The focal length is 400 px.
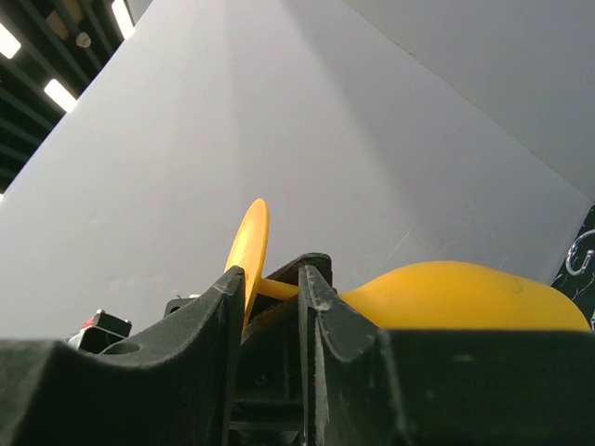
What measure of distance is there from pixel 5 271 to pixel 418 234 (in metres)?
0.730

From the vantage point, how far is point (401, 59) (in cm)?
78.7

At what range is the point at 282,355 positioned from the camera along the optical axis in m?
0.204

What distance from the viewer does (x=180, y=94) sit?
2.313ft

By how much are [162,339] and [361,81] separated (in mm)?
766

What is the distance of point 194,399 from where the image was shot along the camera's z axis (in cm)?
7.7

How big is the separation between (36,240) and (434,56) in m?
0.781

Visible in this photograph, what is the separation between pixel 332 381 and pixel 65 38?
3.441 m

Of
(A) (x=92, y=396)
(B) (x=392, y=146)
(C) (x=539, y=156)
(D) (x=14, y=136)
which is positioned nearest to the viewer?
(A) (x=92, y=396)

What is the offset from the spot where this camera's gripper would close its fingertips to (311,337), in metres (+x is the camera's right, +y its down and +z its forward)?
(0.014, 0.010, -0.046)

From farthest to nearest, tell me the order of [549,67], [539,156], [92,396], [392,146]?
[539,156] → [392,146] → [549,67] → [92,396]

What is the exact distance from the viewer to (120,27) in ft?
10.177

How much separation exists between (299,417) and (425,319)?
0.304 feet

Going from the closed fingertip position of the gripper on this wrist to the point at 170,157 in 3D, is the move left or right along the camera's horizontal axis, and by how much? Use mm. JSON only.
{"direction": "left", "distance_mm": 211}

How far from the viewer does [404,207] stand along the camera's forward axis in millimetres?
781

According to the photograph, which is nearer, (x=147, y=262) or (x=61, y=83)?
(x=147, y=262)

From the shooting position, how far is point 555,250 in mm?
843

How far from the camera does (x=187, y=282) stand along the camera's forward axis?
700 mm

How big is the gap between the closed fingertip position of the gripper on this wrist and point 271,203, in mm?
586

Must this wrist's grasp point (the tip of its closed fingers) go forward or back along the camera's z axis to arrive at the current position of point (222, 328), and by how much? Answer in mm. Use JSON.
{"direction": "back", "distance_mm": 40}

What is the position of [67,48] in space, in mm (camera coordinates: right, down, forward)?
(-1634, -1238, 2821)

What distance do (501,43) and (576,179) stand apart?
35.9 cm

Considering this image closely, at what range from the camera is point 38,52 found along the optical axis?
2631 mm

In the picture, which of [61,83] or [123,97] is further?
[61,83]

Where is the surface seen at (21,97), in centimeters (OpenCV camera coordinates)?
(-192.1, -87.8, 275.6)

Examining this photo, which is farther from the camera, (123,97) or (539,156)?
(539,156)

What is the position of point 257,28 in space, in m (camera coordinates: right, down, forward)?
(-0.072, -0.355, 0.733)
